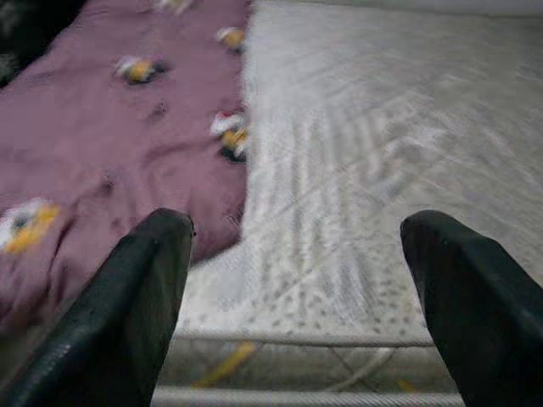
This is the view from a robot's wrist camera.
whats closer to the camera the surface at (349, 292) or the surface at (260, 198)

The surface at (349, 292).

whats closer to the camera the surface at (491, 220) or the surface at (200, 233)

The surface at (200, 233).

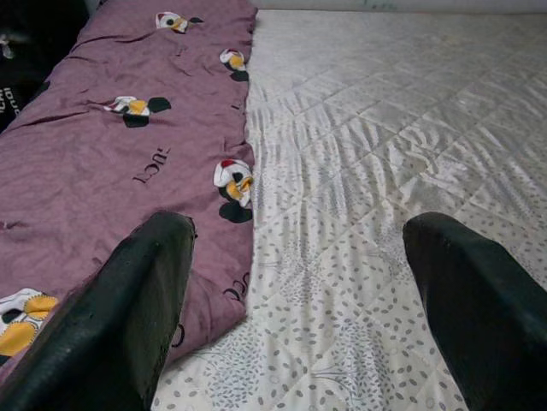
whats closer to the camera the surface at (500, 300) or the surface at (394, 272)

The surface at (500, 300).

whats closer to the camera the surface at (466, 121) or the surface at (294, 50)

The surface at (466, 121).

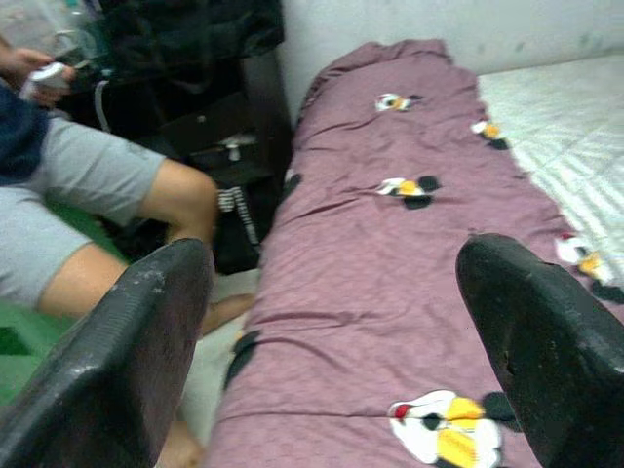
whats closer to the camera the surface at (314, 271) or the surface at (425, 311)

The surface at (425, 311).

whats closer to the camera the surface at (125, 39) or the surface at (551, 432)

The surface at (551, 432).

